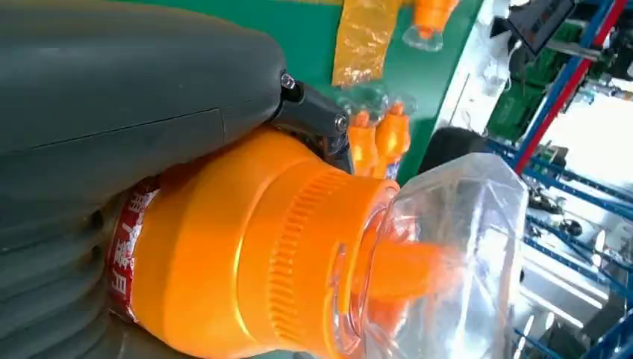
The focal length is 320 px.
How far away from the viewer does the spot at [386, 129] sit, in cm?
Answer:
Relative to the camera, the spot at [386, 129] sits at a depth of 49.6 centimeters.
